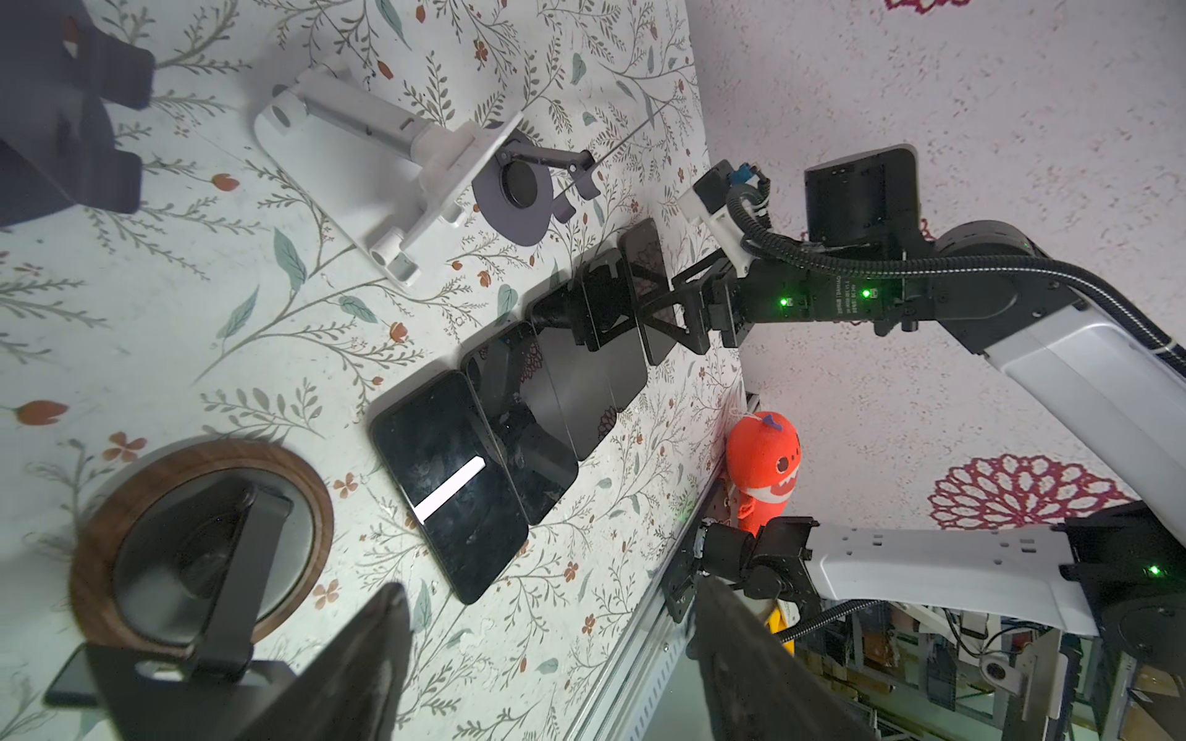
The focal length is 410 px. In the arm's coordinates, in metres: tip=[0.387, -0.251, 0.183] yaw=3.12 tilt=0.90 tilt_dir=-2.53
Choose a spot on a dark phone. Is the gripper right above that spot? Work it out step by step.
Dark phone: at (430, 436)
Where the gripper would land: (310, 474)
Error right in the picture ~ 0.068 m
Error up in the picture ~ 0.011 m
Picture right, in the arm's axes = (cos(yaw), sin(yaw)) = (cos(3.12), sin(3.12)) = (-1.000, 0.022)
Picture up, in the arm's axes = (-sin(yaw), cos(yaw)) = (-0.022, -1.000)
Move = error right * picture right + error up * picture up = 0.068 * (-1.000, 0.022) + 0.011 * (-0.022, -1.000) = (-0.068, -0.010) m
Target = tip + move = (0.387, -0.251) + (-0.068, -0.010) = (0.319, -0.261) m
Distance to move = sqrt((-0.068)**2 + (-0.010)**2) = 0.069 m
Lined up (within 0.02 m)? 0.069 >= 0.02, so no
